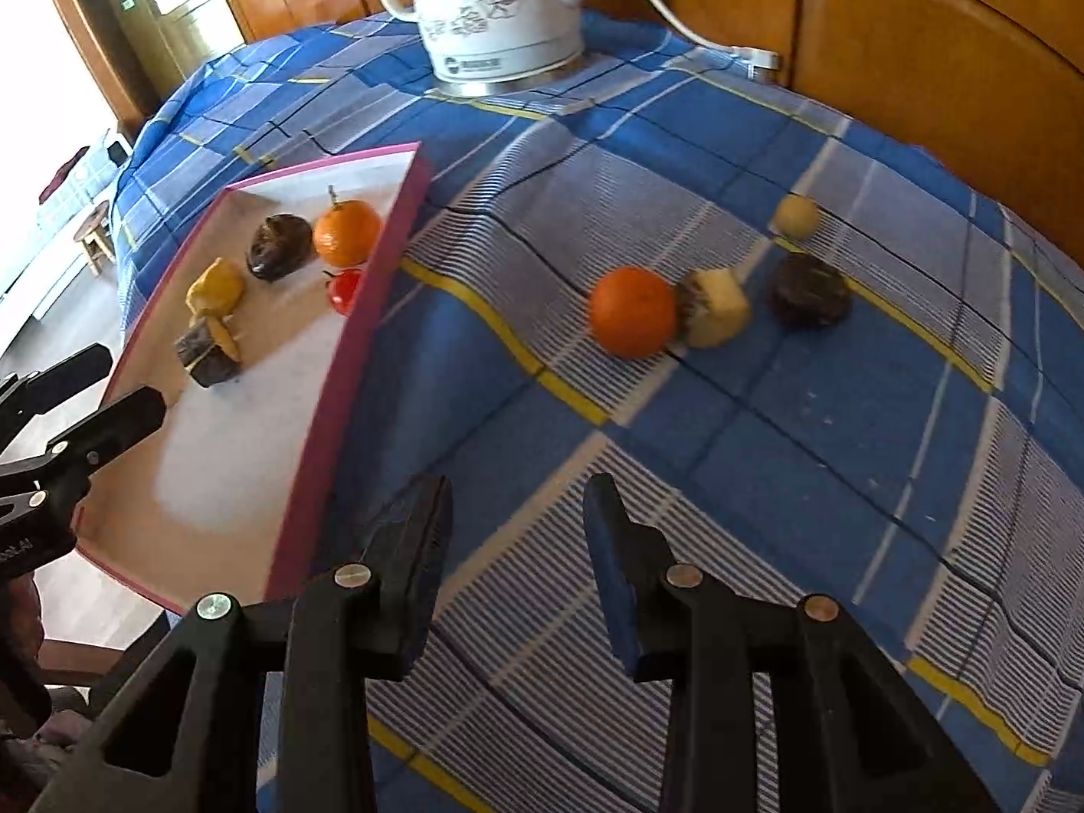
To slide the orange near [631, 311] horizontally in the image until it touches the small tan round fruit near [797, 218], which way does the orange near [631, 311] move, right or left?

Right

To centre the tray near [214, 504] in the next shot, should the wrist yaw left or right?

Left

To nest the orange near [631, 311] onto the red cherry tomato near [342, 286], which horizontal direction must the orange near [631, 311] move as the camera sees it: left or right?

Left

